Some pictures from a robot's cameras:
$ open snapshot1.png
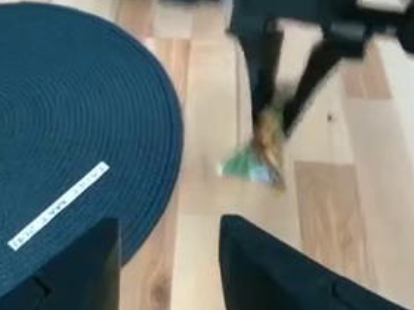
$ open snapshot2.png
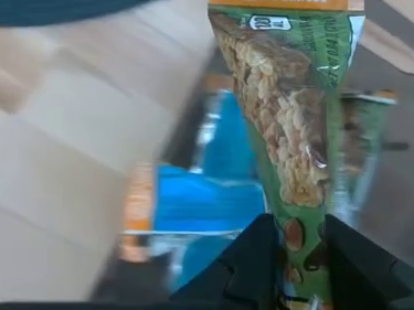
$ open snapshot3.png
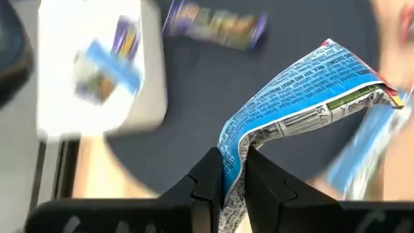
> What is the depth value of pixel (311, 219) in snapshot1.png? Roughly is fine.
14 inches
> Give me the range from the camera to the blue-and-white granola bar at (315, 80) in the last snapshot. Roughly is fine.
4 inches
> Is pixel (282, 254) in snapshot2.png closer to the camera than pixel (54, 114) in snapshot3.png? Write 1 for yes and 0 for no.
1
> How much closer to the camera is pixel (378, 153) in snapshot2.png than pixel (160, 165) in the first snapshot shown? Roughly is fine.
6 inches
